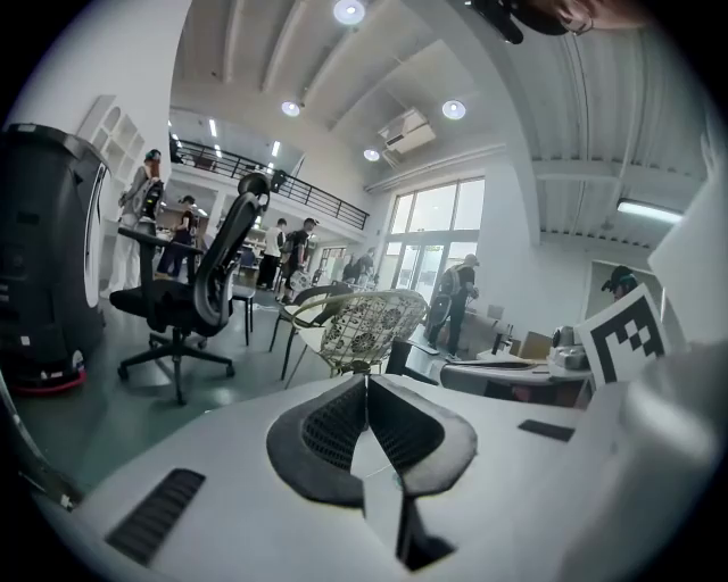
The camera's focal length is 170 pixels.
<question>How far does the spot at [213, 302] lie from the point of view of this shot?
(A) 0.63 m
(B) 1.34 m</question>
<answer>(A) 0.63 m</answer>
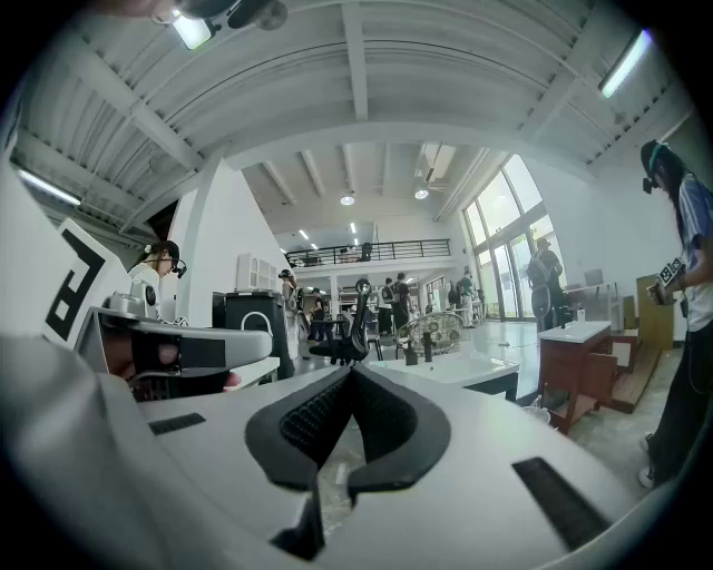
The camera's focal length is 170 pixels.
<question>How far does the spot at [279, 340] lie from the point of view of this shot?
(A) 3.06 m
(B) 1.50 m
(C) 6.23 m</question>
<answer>(B) 1.50 m</answer>
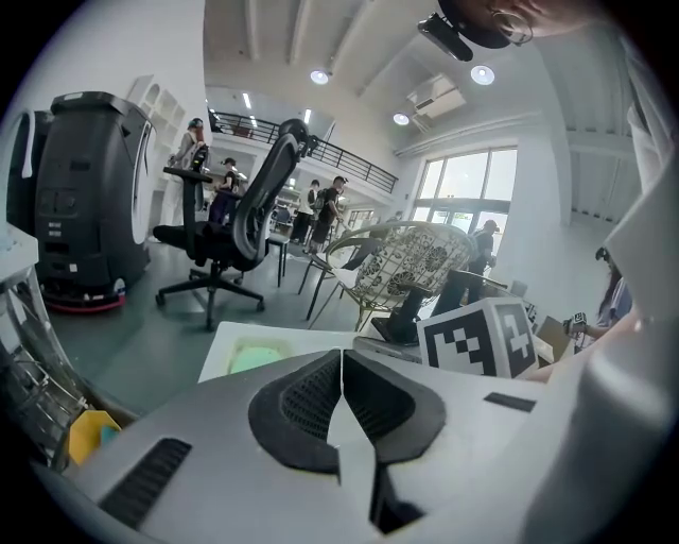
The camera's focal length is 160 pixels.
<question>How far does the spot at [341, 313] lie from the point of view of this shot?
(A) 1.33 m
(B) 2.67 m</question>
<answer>(A) 1.33 m</answer>
